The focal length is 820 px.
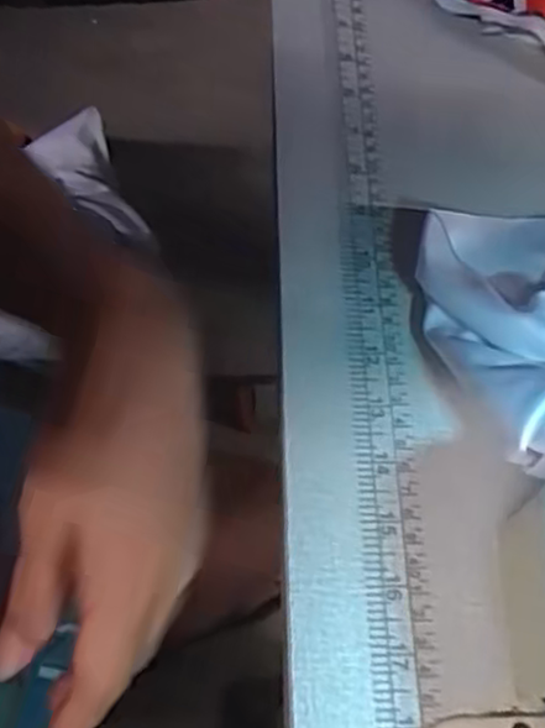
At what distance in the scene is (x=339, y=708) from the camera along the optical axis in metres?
0.324

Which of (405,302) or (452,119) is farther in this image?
(452,119)

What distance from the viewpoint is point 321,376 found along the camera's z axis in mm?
380

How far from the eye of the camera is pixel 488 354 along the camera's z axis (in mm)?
342

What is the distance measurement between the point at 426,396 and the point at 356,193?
0.112 metres

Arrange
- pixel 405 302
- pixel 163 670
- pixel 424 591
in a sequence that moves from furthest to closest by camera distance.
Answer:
pixel 163 670 > pixel 405 302 > pixel 424 591

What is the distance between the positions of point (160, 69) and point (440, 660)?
1328 mm

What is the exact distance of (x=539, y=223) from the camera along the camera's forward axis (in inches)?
16.06

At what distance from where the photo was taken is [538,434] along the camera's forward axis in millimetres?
313

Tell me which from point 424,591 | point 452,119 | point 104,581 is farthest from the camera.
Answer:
point 452,119

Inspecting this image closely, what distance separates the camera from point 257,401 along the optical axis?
1.137 metres

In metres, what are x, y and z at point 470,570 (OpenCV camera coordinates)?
(0.081, 0.084, 0.346)

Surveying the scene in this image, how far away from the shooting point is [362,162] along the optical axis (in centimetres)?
42.5

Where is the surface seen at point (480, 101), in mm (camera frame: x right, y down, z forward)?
(116, -146, 445)

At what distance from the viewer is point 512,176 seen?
0.421m

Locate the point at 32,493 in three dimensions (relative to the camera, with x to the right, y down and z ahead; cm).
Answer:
(-7.8, 4.2, 27.5)

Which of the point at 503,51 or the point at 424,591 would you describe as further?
the point at 503,51

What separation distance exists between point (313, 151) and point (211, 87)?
1.114 m

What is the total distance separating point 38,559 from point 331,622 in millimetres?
122

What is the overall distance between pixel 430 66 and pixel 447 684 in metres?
0.322

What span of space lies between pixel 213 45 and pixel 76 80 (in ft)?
0.866

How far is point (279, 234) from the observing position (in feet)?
1.342
